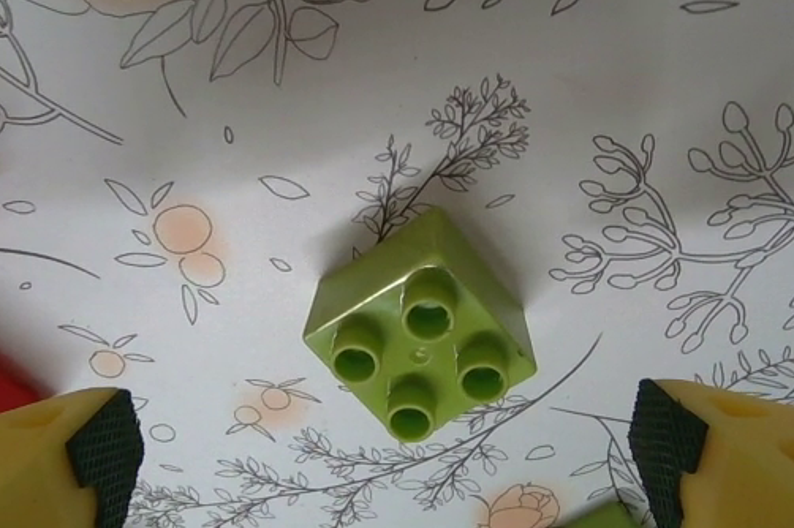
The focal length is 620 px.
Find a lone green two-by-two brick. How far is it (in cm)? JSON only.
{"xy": [421, 343], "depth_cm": 11.2}
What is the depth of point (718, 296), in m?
0.12
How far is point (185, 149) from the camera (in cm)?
12.2
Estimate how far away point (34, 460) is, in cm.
6.8
